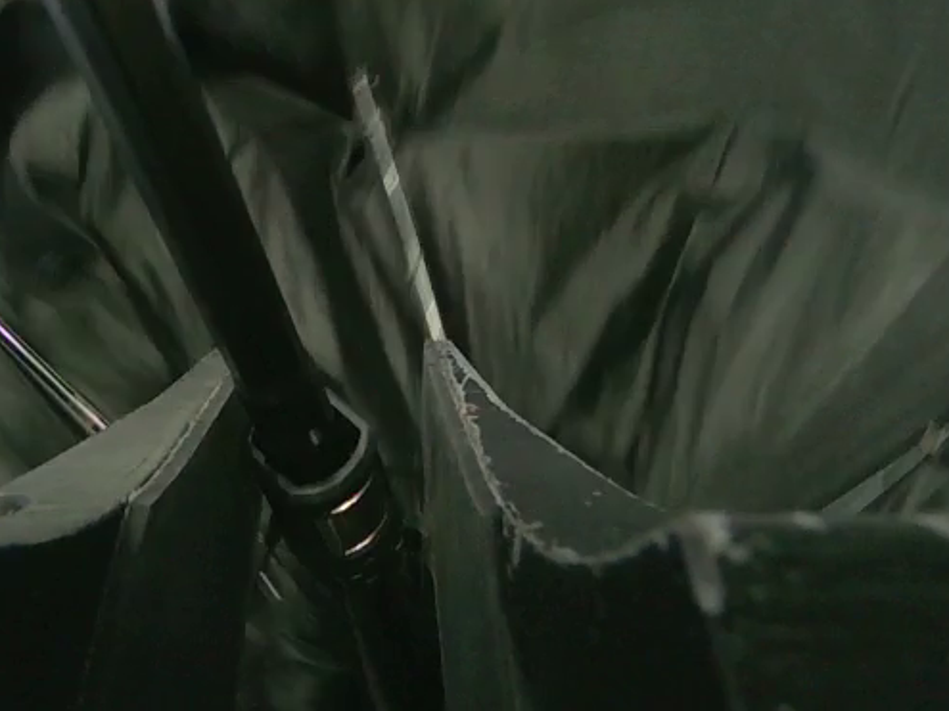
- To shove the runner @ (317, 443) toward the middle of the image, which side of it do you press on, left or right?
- left
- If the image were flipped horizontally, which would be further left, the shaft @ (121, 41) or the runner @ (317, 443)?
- the runner
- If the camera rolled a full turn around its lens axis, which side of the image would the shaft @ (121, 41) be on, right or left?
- left
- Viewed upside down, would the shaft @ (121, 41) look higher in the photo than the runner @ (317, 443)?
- no
